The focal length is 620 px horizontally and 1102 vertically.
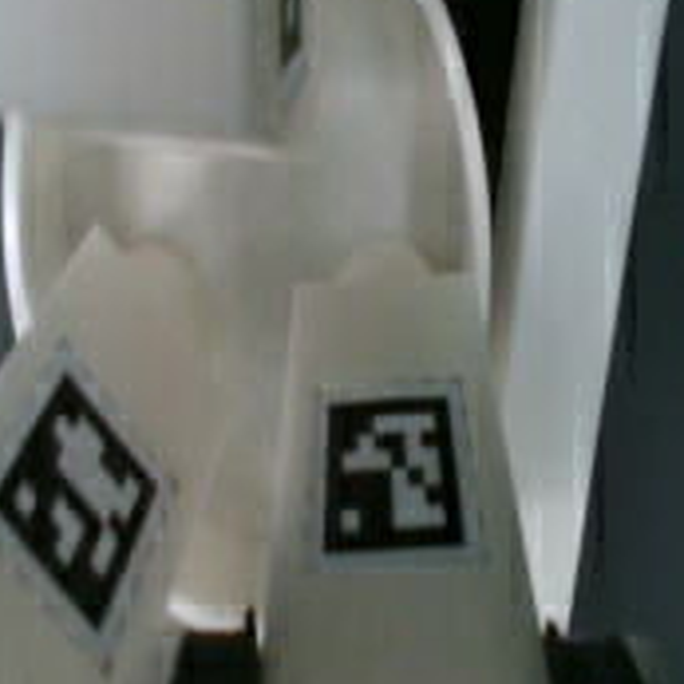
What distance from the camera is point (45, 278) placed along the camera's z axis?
149 millimetres

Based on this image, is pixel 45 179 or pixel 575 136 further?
pixel 45 179

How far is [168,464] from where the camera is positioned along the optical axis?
12.8 centimetres

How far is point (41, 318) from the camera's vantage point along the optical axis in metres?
0.12

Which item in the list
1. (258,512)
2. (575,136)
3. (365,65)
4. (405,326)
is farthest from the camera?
(258,512)

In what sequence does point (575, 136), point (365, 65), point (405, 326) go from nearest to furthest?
point (405, 326) → point (575, 136) → point (365, 65)

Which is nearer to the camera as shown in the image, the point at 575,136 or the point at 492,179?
the point at 575,136

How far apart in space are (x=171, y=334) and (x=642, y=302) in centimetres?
11.6

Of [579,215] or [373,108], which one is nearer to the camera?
[579,215]

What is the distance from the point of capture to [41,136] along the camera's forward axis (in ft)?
0.48

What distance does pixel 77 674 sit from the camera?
10.2 cm

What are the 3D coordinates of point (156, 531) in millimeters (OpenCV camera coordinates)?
(-36, 21, 121)

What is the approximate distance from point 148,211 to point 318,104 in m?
0.04

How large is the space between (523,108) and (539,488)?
0.05 meters

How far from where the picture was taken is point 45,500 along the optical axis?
110 mm

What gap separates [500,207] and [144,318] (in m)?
0.08

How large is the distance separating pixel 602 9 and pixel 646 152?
0.04 m

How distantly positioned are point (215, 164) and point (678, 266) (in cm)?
11.5

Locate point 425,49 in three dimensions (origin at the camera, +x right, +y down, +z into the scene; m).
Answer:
(0.019, -0.037, 0.139)

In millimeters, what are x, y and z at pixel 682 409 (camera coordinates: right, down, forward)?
(89, 10, 162)

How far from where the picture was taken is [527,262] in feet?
0.41

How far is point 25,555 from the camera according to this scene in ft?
0.34

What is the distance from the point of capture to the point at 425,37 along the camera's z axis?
0.453 feet
